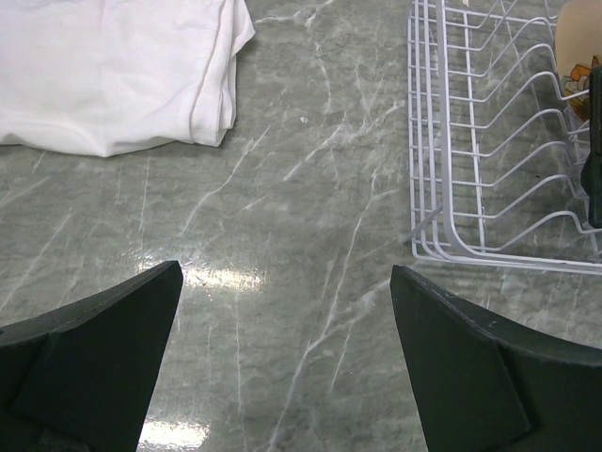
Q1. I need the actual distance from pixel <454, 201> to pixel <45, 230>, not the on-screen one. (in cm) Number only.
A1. 36.5

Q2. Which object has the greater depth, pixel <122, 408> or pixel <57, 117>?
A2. pixel <57, 117>

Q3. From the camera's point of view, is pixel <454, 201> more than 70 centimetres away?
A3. No

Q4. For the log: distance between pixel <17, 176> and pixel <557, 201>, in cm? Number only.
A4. 50.4

